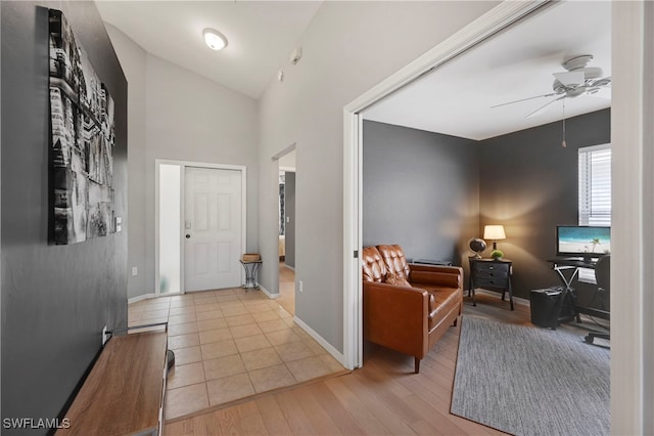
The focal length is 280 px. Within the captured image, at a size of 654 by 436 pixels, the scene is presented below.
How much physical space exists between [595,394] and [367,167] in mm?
2965

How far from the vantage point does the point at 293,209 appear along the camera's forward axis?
261 inches

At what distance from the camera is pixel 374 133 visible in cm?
384

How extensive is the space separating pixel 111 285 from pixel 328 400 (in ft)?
5.48

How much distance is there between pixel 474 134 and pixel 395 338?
3.74 meters

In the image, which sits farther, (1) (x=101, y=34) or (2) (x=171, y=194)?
(2) (x=171, y=194)

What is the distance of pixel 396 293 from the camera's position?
2271 millimetres

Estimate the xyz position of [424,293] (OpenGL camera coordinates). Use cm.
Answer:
(77, -59, -218)

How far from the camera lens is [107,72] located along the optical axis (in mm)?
1805

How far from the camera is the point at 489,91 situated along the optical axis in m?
2.97

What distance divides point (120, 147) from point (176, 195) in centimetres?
252

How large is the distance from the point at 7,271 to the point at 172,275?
4.11 metres

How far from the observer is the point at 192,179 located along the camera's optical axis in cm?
454

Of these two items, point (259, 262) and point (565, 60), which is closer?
point (565, 60)

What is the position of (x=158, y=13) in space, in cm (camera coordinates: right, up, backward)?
(-200, 242, -328)

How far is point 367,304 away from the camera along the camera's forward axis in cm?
246

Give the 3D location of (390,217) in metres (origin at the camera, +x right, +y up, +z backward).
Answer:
(0.91, 0.01, -3.95)

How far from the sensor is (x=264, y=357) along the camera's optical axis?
2463 millimetres

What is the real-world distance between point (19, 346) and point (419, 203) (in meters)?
4.17

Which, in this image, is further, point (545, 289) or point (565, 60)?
point (545, 289)

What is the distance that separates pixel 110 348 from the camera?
1619 millimetres

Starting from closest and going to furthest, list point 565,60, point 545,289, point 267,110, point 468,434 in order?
1. point 468,434
2. point 565,60
3. point 545,289
4. point 267,110

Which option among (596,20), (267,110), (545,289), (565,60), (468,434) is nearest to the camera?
(468,434)
